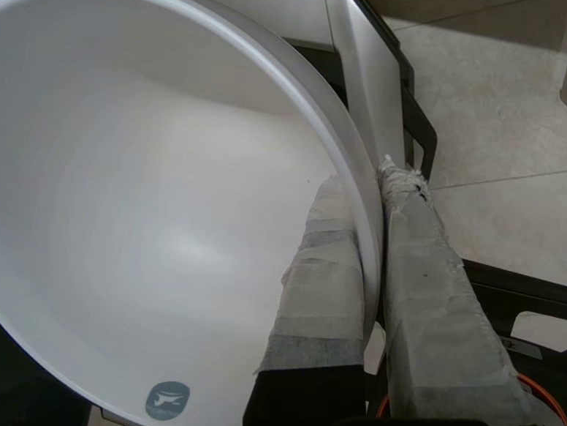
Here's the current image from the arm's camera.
Q: Kindly provide the distance between the spot at <436, 67> and the spot at <286, 31>. (Unit: cm) Digits only.
A: 33.7
Q: Ranking the spot at <436, 67> and the spot at <403, 153> by distance from the camera, which comes out farther?
A: spot at <436, 67>
Q: Tell me how far into the scene the spot at <420, 137> sits, measured from the camera. (Unit: cm) Digits only.
A: 74.9
Q: How far apart are the spot at <403, 153> and the spot at <433, 148> in real space, point to point? (Unit: cm) Digits only.
A: 5.5
Q: Nearer to camera: the spot at <286, 31>, or the spot at <482, 214>?
A: spot at <286, 31>
Q: Range to the spot at <433, 148>? (Unit: cm) Digits only.
A: 75.3
